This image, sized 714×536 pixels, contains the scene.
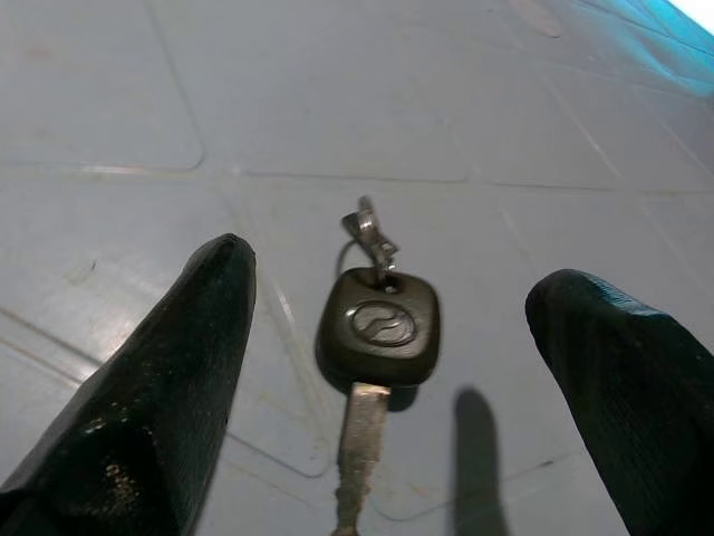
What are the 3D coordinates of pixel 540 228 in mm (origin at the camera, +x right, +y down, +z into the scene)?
(84, -16, 207)

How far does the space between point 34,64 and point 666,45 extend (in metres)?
0.554

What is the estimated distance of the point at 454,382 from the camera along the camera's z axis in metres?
0.139

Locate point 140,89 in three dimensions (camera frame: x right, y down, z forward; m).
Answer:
(-0.071, -0.057, 0.149)

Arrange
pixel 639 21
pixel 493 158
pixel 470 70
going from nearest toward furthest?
pixel 493 158 < pixel 470 70 < pixel 639 21

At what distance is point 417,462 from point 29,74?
0.159 meters

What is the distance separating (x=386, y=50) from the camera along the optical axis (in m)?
0.226

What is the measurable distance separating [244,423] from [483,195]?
14.0 centimetres

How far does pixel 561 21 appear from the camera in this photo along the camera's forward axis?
36.4 cm

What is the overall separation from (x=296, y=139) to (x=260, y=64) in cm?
3.9

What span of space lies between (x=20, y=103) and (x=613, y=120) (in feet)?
1.090

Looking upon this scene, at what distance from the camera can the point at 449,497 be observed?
0.120 meters

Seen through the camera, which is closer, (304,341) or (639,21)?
(304,341)

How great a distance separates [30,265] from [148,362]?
0.069 meters

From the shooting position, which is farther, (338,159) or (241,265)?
(338,159)

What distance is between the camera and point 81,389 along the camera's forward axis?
0.202 ft

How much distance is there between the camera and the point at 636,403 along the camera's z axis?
0.069 metres

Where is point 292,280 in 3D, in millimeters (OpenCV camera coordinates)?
(-19, 5, 135)

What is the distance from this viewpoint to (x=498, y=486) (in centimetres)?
12.7

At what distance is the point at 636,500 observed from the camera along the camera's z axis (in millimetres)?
72

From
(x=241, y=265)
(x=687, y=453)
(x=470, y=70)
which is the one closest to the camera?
(x=687, y=453)

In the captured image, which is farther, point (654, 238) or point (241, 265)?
point (654, 238)

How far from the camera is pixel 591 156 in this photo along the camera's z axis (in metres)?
0.269
